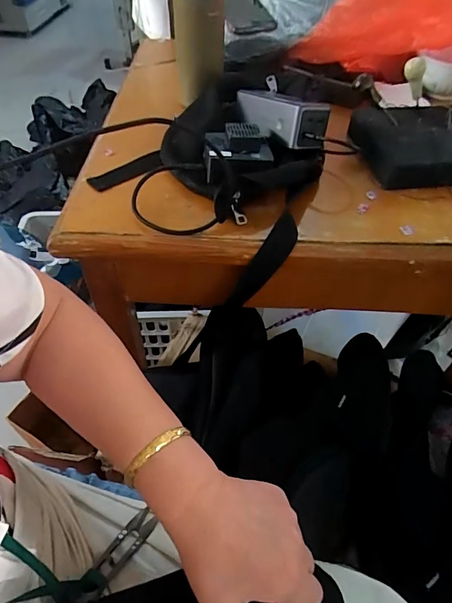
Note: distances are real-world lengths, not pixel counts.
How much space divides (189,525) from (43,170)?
1.38m

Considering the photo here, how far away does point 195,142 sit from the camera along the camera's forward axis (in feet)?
1.76

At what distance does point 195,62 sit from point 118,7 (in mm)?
1574

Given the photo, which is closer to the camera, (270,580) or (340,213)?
(270,580)

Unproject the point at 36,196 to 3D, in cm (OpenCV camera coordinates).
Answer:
(-58.5, -31.5, 128.1)

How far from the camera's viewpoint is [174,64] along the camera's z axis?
0.76 meters

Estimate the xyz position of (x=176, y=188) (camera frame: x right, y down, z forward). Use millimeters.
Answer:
(-61, -132, 506)

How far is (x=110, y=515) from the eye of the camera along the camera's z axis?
37.6cm

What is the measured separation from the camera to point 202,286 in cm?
49.6

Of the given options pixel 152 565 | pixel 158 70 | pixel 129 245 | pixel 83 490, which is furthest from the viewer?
pixel 158 70

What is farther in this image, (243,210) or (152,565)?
(243,210)

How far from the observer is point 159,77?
78.4 cm

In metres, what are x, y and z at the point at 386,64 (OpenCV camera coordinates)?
(0.250, -0.365, 0.692)

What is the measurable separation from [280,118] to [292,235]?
15.4 centimetres

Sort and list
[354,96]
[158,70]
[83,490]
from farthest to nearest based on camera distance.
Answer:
1. [158,70]
2. [354,96]
3. [83,490]

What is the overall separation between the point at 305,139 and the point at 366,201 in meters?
0.10

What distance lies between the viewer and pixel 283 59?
0.72 m

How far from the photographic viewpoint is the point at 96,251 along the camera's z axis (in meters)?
0.45

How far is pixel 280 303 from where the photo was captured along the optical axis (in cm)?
52.8

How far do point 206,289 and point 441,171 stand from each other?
31.5 cm

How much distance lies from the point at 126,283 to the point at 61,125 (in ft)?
4.32

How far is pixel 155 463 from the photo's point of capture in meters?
0.28

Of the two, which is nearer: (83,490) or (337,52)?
(83,490)
